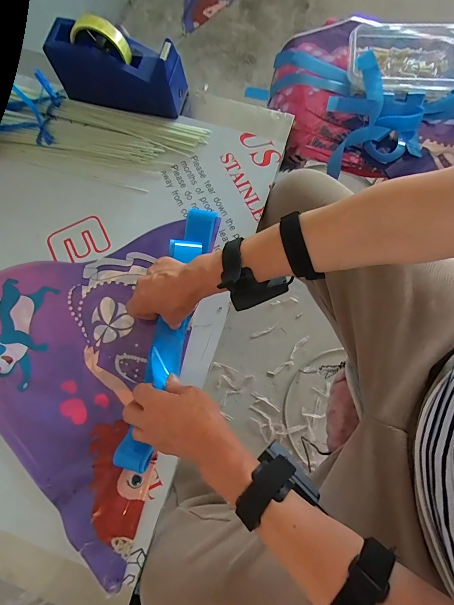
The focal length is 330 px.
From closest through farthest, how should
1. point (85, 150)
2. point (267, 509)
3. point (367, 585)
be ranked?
point (367, 585) < point (267, 509) < point (85, 150)

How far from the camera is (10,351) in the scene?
491 millimetres

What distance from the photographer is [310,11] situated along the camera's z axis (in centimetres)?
118.8

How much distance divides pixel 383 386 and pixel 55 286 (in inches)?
19.08

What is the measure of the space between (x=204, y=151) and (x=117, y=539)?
1.907 ft

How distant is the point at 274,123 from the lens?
1.847 feet

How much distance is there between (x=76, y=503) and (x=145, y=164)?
0.513m

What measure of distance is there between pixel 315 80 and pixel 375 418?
0.577m

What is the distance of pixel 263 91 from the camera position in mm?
1101

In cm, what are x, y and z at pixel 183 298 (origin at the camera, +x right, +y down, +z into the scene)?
(-5.1, -0.5, 39.1)

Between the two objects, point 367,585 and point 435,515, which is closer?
point 367,585

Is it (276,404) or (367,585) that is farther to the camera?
(276,404)

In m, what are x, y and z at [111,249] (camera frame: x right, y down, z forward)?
(-0.184, -0.085, 0.526)

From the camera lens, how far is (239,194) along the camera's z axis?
0.537 m

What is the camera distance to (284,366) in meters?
0.921

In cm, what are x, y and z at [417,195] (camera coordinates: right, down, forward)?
(14.5, -8.2, 25.2)

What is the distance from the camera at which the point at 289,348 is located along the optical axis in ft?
3.062

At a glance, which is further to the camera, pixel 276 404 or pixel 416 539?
pixel 276 404

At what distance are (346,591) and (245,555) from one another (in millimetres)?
186

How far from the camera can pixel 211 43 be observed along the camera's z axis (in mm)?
1183

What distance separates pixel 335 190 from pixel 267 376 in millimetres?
569

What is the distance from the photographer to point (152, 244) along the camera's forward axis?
52.8cm

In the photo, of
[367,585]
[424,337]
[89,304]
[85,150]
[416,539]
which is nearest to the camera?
[367,585]
